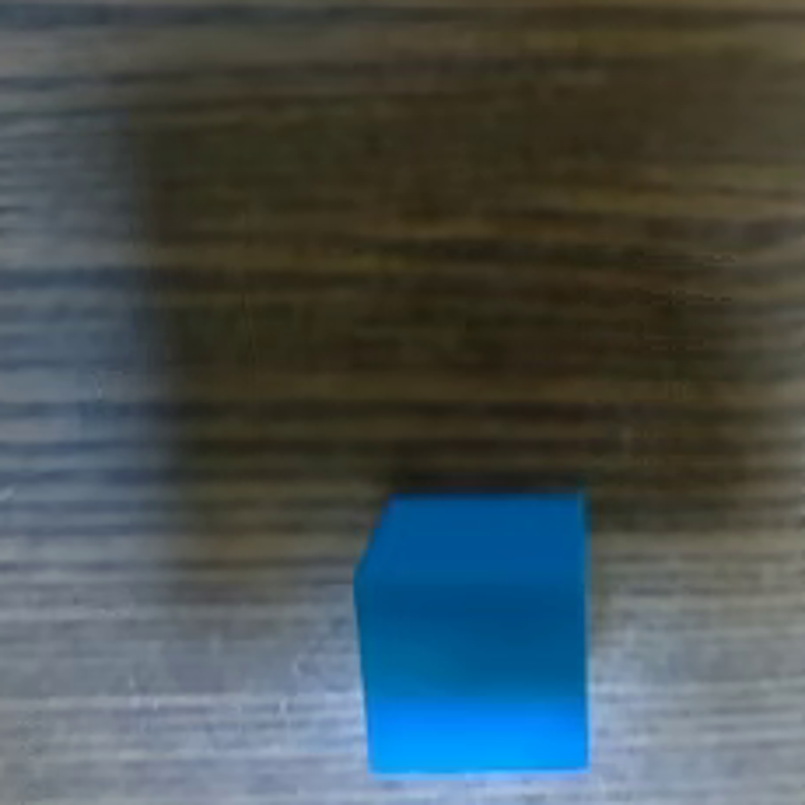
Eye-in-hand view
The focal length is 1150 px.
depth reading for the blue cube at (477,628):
0.13 m
